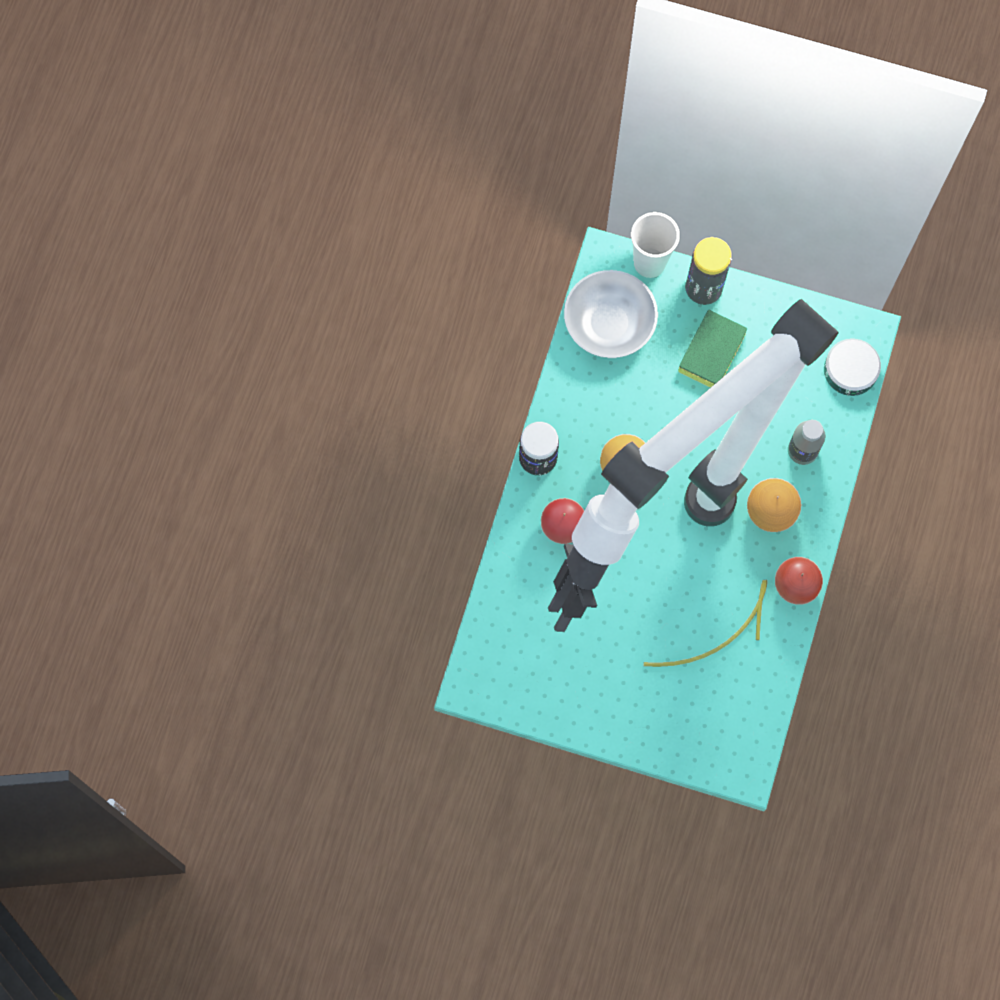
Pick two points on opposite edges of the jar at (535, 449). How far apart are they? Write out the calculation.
Physical size ≈ 5.8 cm
Opposite edges: (519, 449), (558, 449)
Size in the image = 558 - 519 = 39 px
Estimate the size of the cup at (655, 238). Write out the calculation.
Physical size ≈ 10.1 cm
Opposite edges: (655, 213), (655, 276)
Size in the image = 276 - 213 = 63 px
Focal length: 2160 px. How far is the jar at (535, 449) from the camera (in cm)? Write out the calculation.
Distance from the camera = focal length × physical size / size in the image = 2160 × 5.8 / 39 = 321.2 cm
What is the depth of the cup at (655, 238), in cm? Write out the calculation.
Distance from the camera = focal length × physical size / size in the image = 2160 × 10.1 / 63 = 346.3 cm
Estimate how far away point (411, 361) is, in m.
4.135
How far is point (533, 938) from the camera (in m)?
3.838
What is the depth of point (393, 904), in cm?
385.3
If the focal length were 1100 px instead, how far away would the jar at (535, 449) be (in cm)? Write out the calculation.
Distance from the camera = focal length × physical size / size in the image = 1100 × 5.8 / 39 = 163.6 cm
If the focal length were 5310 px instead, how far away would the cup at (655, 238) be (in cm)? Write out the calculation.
Distance from the camera = focal length × physical size / size in the image = 5310 × 10.1 / 63 = 851.3 cm
